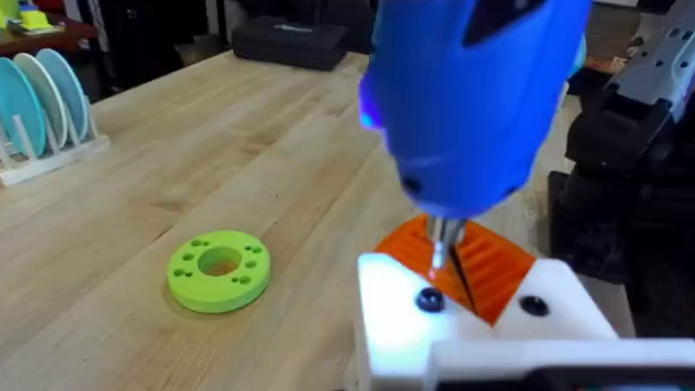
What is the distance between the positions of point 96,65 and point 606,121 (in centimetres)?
291.2

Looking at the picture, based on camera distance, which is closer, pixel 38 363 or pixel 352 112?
pixel 38 363

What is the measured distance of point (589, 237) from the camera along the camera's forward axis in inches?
17.53

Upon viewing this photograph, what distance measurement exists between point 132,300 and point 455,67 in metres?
0.353

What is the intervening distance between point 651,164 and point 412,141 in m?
0.408

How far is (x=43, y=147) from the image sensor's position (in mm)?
475

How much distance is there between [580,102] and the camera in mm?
842

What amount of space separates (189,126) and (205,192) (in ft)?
0.602

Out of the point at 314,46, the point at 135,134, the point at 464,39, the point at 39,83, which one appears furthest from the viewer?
the point at 314,46

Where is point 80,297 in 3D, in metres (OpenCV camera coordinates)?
(-0.230, 0.088, 0.340)

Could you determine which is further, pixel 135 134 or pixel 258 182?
pixel 135 134

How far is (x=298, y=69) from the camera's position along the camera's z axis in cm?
86.8

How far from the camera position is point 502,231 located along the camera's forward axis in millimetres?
467

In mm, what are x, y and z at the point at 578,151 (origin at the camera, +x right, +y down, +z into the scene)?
(242, -46, 420)

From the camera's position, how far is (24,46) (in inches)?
47.52

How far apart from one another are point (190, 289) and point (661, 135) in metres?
0.455

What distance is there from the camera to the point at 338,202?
48.5 centimetres

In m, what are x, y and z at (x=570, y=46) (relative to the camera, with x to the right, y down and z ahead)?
(0.046, -0.031, 0.083)

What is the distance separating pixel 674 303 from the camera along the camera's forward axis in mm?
1250

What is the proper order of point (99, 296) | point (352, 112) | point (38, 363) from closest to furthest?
point (38, 363) < point (99, 296) < point (352, 112)

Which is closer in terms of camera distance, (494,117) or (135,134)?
(494,117)

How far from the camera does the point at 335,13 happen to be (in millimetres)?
1645

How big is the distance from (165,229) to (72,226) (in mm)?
95
